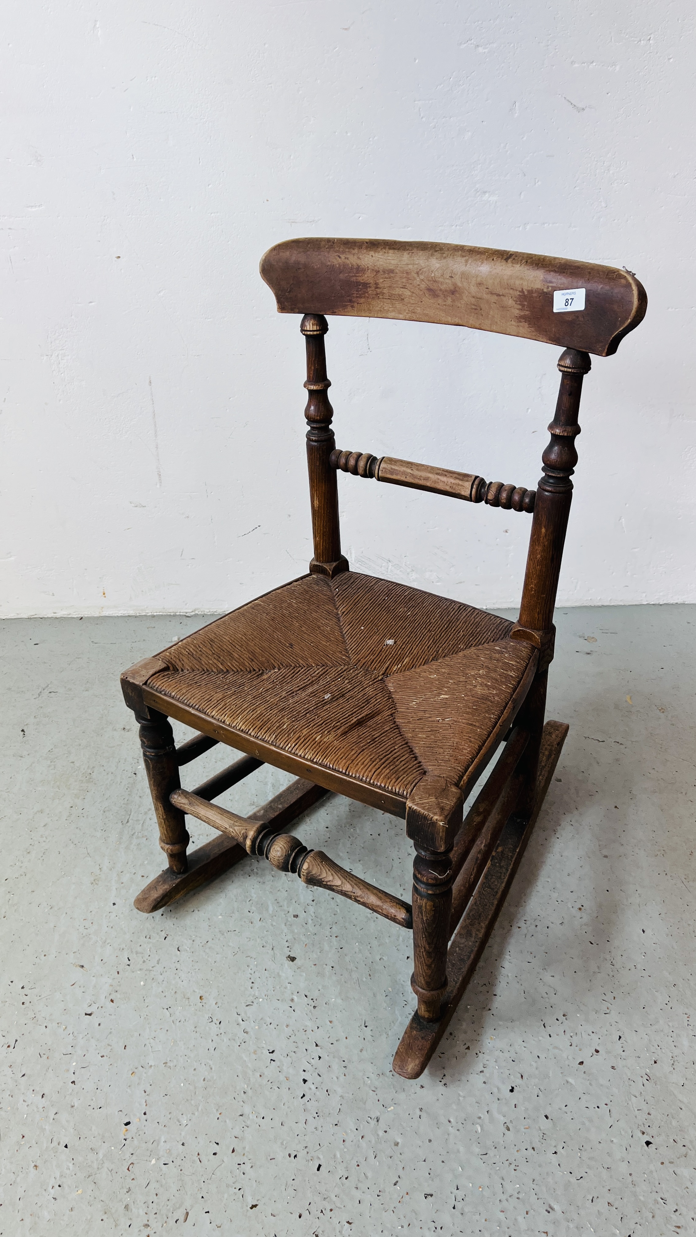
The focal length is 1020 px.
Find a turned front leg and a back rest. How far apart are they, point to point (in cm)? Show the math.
Turned front leg: at (431, 886), depth ≈ 96.2 cm
Back rest: at (457, 301), depth ≈ 105.2 cm
Gap across the image ≈ 58.3 cm
Depth gap = 105.2 - 96.2 = 9.0 cm
Total distance = sqrt(gap across the image^2 + depth gap^2) = sqrt(58.3^2 + 9.0^2) = 59.0 cm
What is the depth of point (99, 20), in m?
1.447
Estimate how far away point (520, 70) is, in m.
1.456
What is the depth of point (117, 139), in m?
1.519
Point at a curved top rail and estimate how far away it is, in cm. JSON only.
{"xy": [457, 288], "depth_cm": 104.7}
